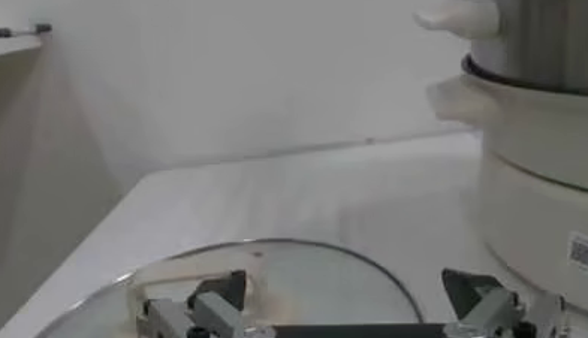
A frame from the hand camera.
### how far away is the spot at pixel <130, 23> from the camera in this shot
Report lengths in mm. No need to be exact. Number only.
651

### Need depth of the spot at pixel <352, 317> from the camera. Report lengths in mm. No need to be exact. Number only.
339

### Camera-to-spot at pixel <400, 157> range, in mm? No need to be exact. Number only.
617

### Which is farther from the spot the photo was taken from, the spot at pixel <192, 211> or the spot at pixel <482, 63>?
spot at pixel <192, 211>

### How far is the spot at pixel <108, 198> from me, looking through this camera, in mm? No need to be exact. Number only.
741

### Along the viewing direction, how far away is the spot at pixel <340, 145>, in mm? No need to be exact. Number only.
687

